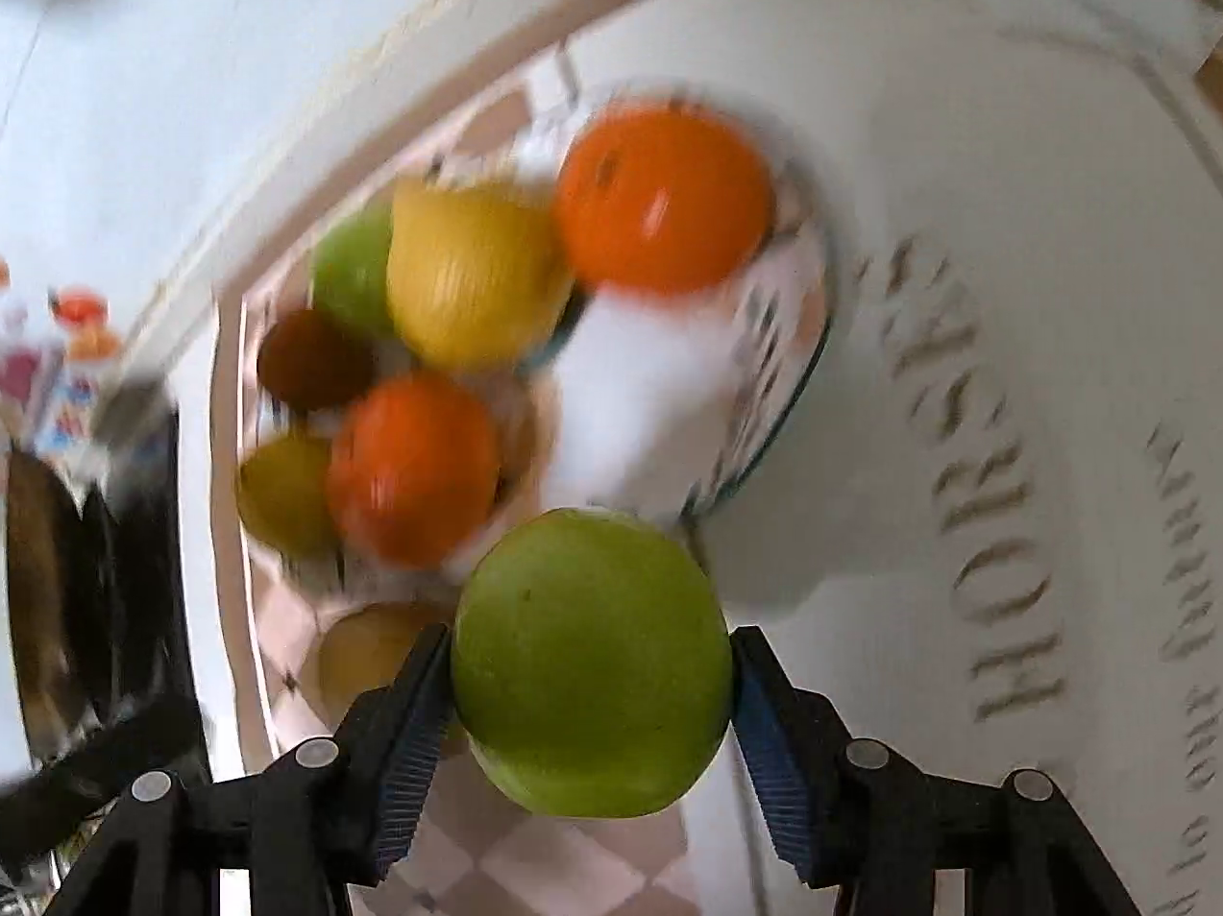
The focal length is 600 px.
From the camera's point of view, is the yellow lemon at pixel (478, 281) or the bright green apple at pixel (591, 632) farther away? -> The yellow lemon
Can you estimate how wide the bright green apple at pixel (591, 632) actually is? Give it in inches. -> 1.9 inches
